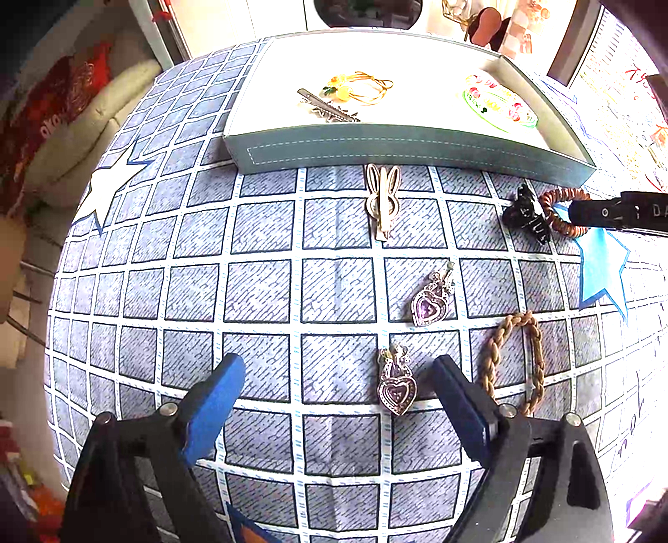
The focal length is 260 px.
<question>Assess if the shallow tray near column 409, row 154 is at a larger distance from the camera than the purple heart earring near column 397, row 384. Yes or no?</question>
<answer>Yes</answer>
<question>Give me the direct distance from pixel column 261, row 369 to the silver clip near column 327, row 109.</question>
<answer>~7.2 inches</answer>
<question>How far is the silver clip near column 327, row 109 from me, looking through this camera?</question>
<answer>~6.4 inches</answer>
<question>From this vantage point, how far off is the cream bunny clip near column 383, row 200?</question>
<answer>~5.6 inches</answer>
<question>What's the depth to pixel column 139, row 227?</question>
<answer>~6.0 inches</answer>
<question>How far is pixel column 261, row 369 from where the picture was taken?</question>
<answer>~4.7 inches</answer>
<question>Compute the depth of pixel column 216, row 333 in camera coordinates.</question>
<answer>~5.0 inches</answer>
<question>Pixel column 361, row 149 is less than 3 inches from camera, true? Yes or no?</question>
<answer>No</answer>
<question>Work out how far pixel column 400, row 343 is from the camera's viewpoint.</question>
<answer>~4.7 inches</answer>
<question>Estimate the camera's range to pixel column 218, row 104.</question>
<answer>~7.6 inches</answer>
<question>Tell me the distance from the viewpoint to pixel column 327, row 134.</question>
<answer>~5.0 inches</answer>
